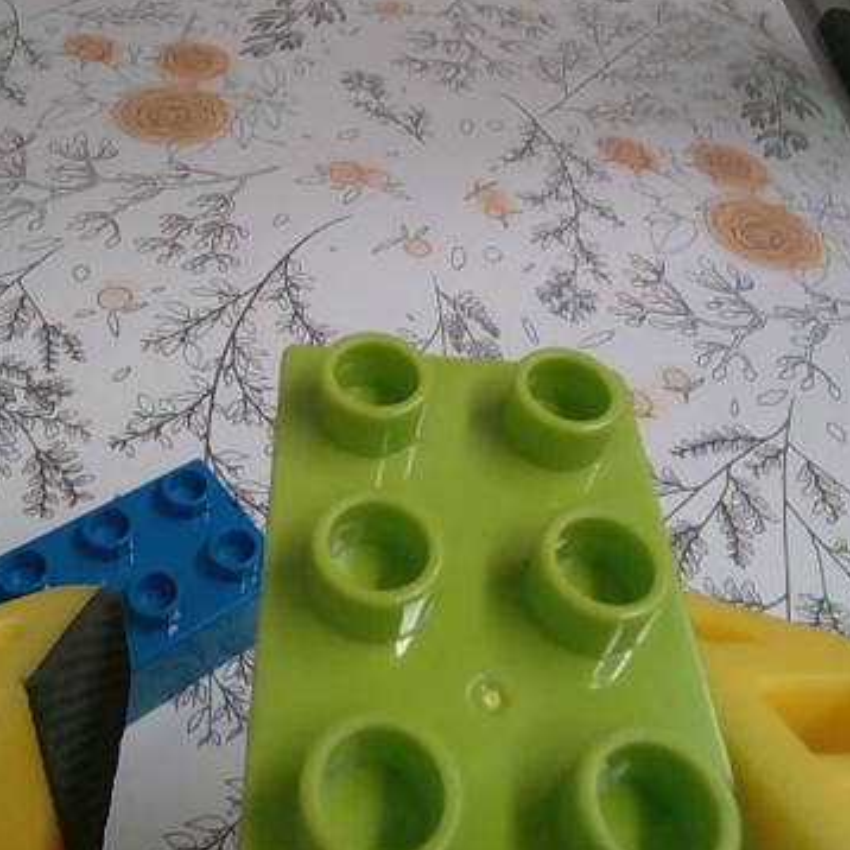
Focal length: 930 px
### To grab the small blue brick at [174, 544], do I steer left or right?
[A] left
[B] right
[A]

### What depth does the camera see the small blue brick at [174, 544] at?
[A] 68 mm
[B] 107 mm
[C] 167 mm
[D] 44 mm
[C]

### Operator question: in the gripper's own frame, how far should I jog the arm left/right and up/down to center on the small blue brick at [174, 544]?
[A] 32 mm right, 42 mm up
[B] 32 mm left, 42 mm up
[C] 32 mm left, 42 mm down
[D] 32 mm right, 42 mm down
[C]

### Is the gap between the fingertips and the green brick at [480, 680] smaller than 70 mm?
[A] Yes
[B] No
[A]

